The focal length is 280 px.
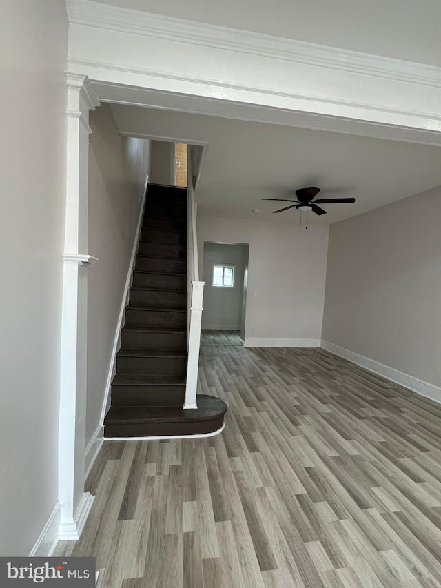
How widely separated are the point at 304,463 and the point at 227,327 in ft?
19.0

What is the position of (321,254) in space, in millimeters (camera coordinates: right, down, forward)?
(2247, -889, 6277)

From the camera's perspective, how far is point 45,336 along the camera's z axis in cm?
126

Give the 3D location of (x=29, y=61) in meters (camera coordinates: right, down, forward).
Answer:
(-0.71, -0.86, 1.05)

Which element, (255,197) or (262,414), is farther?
(255,197)

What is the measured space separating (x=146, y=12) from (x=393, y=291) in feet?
14.7

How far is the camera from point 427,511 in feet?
5.97

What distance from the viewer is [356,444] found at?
2.53 metres

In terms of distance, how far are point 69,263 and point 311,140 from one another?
238 centimetres

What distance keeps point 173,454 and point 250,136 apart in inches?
112

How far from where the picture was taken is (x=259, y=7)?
4.32ft

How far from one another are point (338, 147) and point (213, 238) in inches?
135

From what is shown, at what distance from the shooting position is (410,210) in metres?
4.12

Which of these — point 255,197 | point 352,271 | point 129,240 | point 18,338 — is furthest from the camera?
point 352,271

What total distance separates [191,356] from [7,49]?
7.22 ft

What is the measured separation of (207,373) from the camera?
13.8ft

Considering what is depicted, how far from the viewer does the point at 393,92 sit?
1.64m

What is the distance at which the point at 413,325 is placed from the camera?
3.98 m

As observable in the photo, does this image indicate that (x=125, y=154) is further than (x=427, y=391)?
No

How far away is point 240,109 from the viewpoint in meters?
1.59

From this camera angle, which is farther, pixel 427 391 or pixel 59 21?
pixel 427 391

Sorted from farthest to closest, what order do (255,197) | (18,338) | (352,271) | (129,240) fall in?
(352,271) → (255,197) → (129,240) → (18,338)

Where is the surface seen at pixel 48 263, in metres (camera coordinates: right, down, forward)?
(-0.77, -0.14, 1.27)
